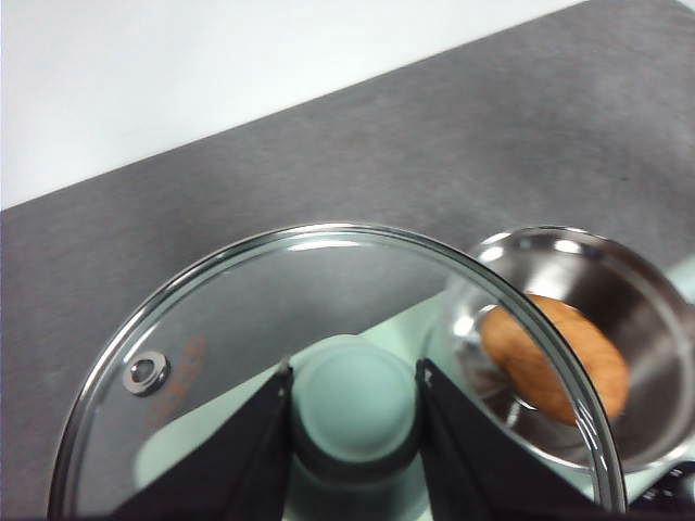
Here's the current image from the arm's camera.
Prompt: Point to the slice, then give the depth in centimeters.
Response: I don't see any slice in this image.

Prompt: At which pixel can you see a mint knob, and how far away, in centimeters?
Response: <355, 405>, 10.3 centimetres

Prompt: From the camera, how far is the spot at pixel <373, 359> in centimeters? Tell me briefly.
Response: Approximately 10.9 centimetres.

